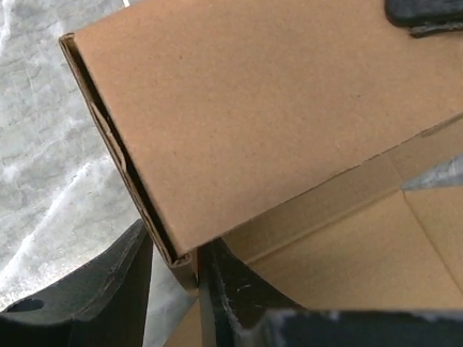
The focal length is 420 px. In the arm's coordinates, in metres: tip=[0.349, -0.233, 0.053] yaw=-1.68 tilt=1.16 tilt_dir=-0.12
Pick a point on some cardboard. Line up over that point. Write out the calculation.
Cardboard: at (243, 87)
Spot straight below the gripper: (174, 230)
Gap right in the image ≈ 0.015 m
Gap up in the image ≈ 0.022 m
Image right, in the arm's axes = (cos(yaw), sin(yaw)) = (cos(-1.68), sin(-1.68)) = (-0.109, -0.994)
Image up, in the arm's axes = (-sin(yaw), cos(yaw)) = (0.994, -0.109)
Move = gap right · image right + gap up · image up = 0.015 · (-0.109, -0.994) + 0.022 · (0.994, -0.109) = (0.020, -0.017) m
Target = tip + move = (0.349, -0.233) + (0.020, -0.017) = (0.369, -0.250) m
Length of the move = √(0.020² + (-0.017)²) = 0.026 m
Already lined up (within 0.02 m)? 0.026 ≥ 0.02, so no
